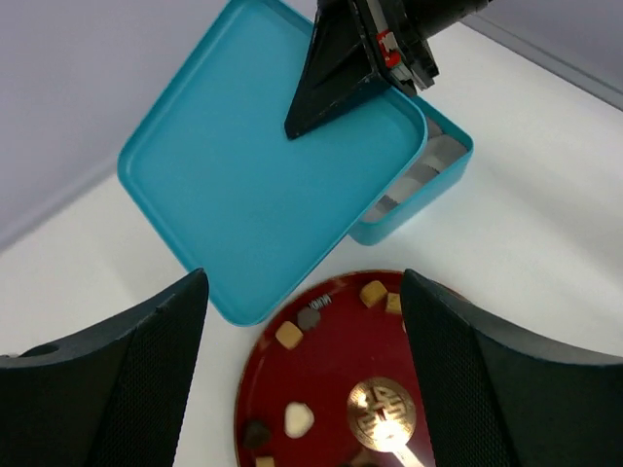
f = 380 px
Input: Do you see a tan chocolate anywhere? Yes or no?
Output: yes
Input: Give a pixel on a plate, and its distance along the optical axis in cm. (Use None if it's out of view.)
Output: x=331, y=379, 41 cm
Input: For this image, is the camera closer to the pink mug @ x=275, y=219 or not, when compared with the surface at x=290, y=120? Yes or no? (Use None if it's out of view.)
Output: None
